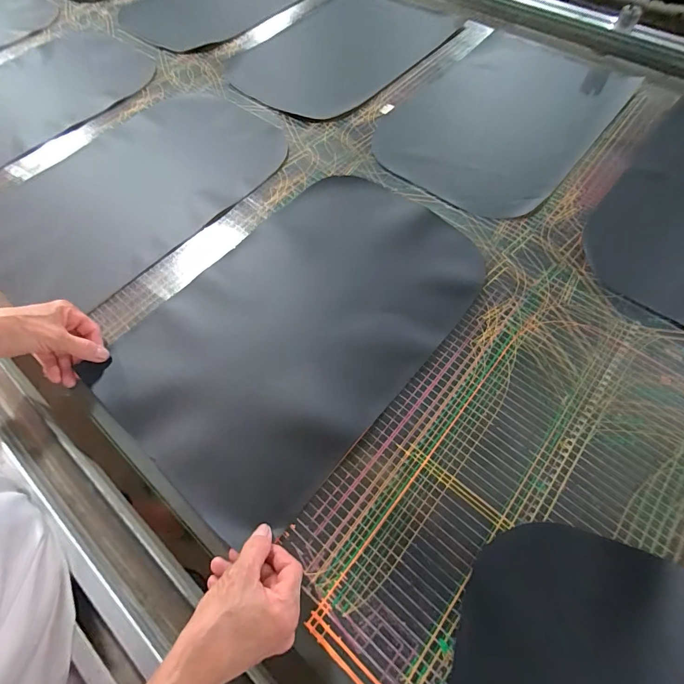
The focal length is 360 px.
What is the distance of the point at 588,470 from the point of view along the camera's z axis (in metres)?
0.395

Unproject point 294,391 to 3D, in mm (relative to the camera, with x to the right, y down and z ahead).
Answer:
(-60, 62, 453)

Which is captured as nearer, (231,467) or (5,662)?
(5,662)

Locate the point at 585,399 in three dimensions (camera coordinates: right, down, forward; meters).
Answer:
(0.293, 0.069, 0.428)

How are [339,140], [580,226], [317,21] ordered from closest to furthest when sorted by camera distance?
1. [580,226]
2. [339,140]
3. [317,21]

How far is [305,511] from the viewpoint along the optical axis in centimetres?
38.1

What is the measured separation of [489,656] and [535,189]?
629mm

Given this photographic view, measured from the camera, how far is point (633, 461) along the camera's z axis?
396mm

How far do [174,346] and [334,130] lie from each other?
0.478 metres

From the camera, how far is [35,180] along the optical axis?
0.627 metres

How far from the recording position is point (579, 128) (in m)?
0.635

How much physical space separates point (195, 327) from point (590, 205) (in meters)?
0.629

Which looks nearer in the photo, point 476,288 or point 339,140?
point 476,288

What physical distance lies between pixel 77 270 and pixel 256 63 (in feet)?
2.007

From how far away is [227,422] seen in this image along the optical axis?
434mm

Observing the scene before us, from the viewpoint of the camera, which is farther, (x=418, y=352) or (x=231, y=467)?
(x=418, y=352)

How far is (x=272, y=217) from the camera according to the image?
562 mm

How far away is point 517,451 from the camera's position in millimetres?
404

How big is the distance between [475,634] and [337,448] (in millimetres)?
257

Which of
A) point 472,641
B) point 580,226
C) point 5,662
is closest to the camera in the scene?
point 5,662

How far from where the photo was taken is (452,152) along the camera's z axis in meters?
0.611

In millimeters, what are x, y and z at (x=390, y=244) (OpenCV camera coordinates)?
(71, -145, 527)

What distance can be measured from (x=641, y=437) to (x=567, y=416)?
0.081 m
